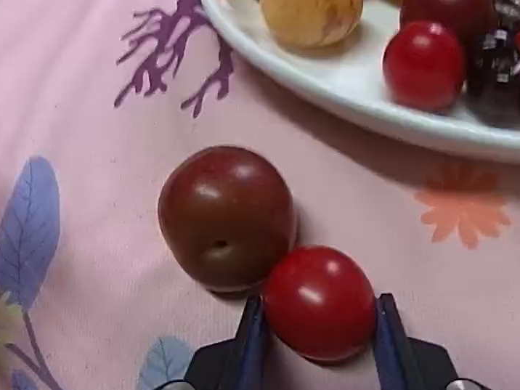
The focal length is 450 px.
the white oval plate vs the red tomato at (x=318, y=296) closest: The red tomato
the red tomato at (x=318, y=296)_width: 31 millimeters
